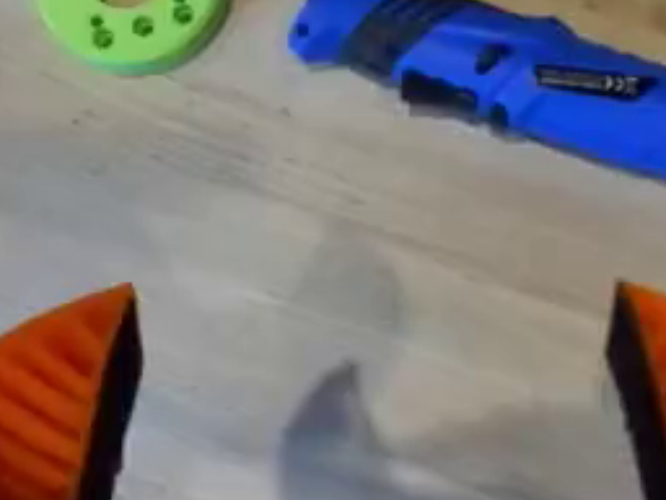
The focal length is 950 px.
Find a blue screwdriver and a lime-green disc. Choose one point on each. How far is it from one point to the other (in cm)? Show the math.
Blue screwdriver: at (496, 66), depth ≈ 40.4 cm
Lime-green disc: at (133, 40), depth ≈ 43.3 cm
Offset across the image ≈ 16.3 cm
Depth offset = 43.3 - 40.4 = 2.9 cm
Total distance = √(offset across the image² + depth offset²) = √(16.3² + 2.9²) = 16.6 cm
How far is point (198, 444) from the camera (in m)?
0.424
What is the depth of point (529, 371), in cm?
42.2
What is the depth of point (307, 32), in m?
0.426
